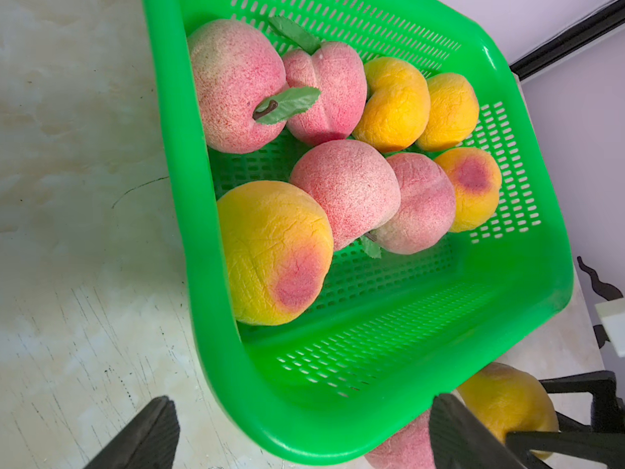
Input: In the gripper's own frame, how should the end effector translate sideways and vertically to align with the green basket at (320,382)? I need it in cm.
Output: 1.2 to the right and 5.9 down
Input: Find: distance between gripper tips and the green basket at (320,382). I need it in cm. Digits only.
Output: 8.5
